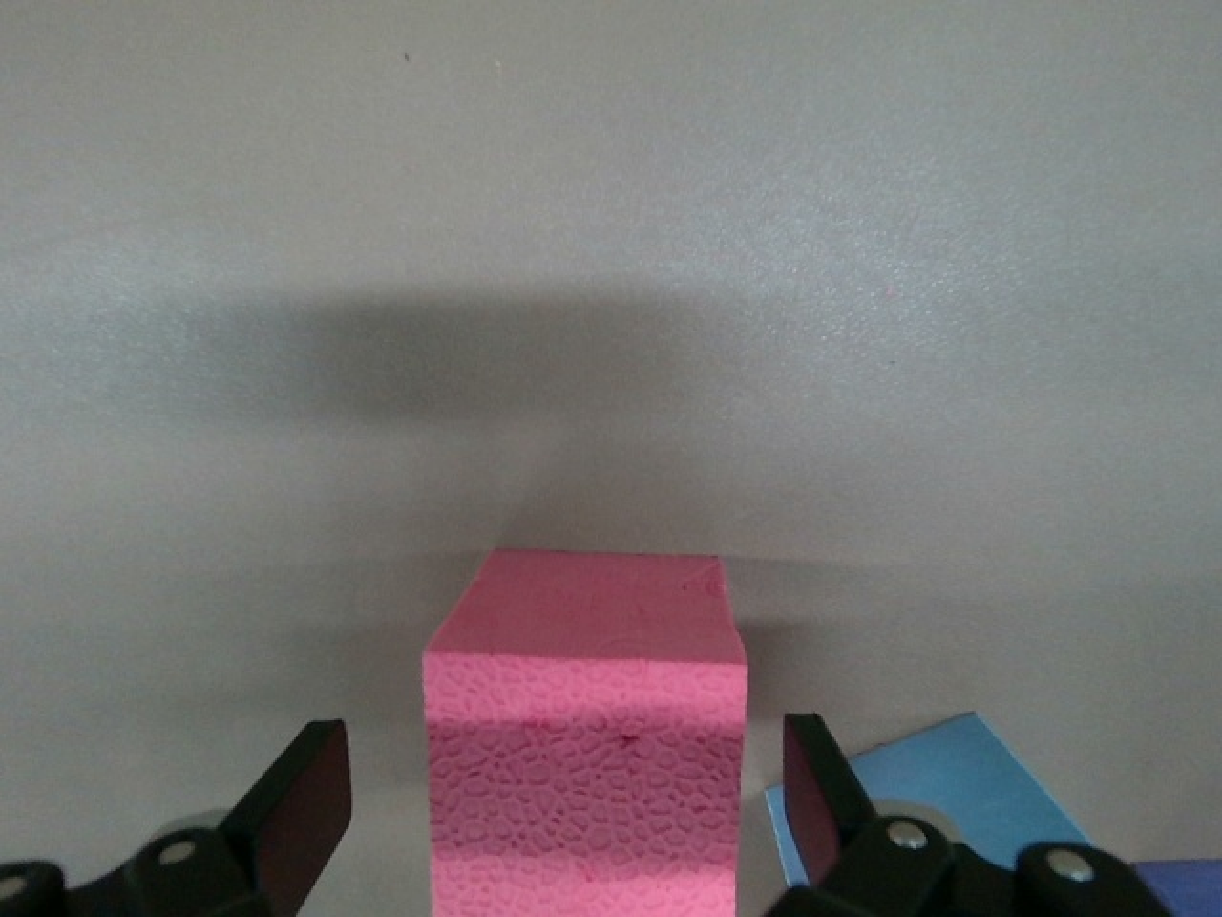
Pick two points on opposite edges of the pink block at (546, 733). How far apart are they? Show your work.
Actual size ≈ 5.7 cm
Endpoints: (428, 733), (741, 733)
Size in the image = 741 − 428 = 313 px
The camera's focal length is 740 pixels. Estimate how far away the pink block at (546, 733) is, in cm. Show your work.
Depth = focal length × actual size ÷ size in the image = 740 × 5.7 ÷ 313 = 13.5 cm
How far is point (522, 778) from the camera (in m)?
0.135
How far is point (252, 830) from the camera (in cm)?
11.3
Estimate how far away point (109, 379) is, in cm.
18.2
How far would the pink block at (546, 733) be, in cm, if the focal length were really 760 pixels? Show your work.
Depth = focal length × actual size ÷ size in the image = 760 × 5.7 ÷ 313 = 13.8 cm
